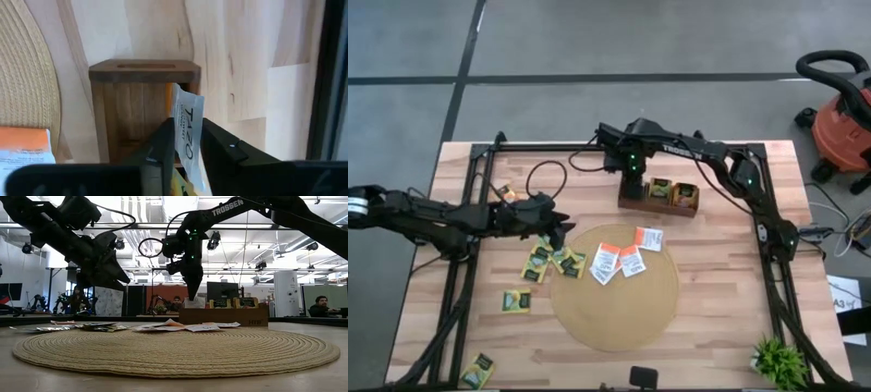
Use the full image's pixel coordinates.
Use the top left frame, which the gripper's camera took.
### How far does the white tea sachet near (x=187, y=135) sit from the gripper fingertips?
0.013 m.

